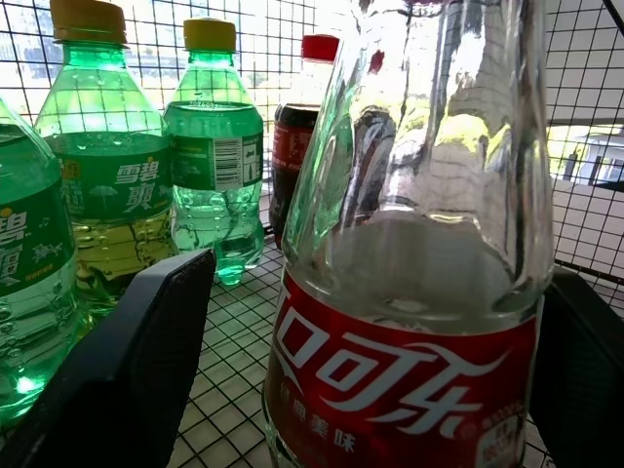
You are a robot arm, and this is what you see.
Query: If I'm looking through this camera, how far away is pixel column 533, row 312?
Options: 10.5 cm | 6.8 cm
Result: 6.8 cm
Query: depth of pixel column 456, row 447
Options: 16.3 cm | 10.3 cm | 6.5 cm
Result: 6.5 cm
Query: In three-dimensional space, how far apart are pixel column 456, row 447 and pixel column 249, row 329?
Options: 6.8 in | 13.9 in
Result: 6.8 in
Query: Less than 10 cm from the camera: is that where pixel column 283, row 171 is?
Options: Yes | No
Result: No
